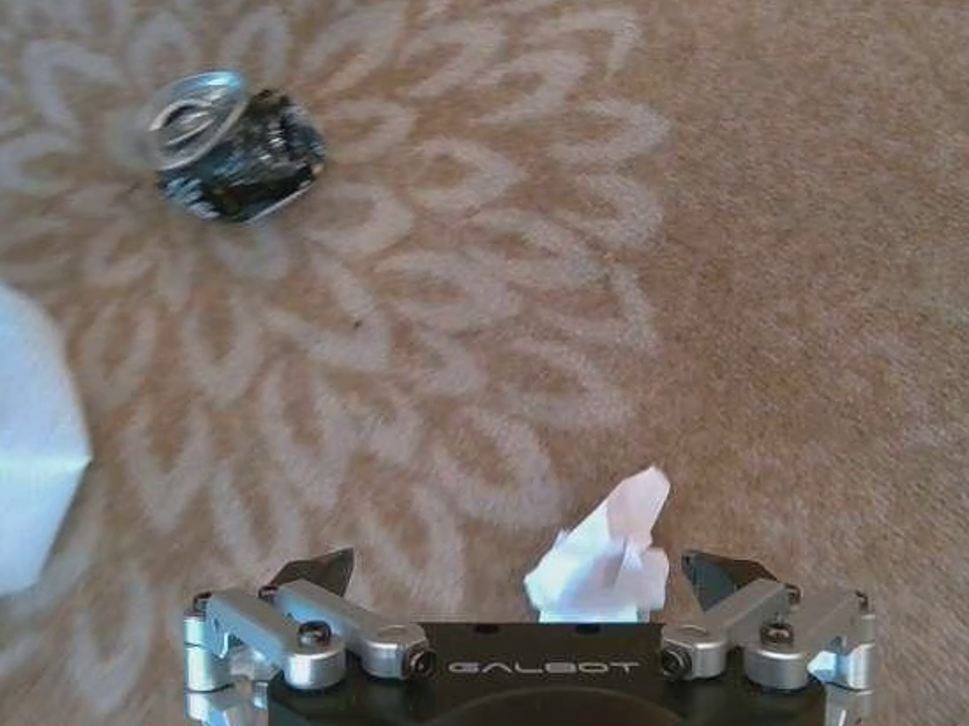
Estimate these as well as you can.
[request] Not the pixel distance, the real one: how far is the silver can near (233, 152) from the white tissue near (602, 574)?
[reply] ~22.6 centimetres
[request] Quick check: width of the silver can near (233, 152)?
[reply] ~6.9 centimetres
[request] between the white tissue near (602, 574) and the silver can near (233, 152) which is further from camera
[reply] the silver can
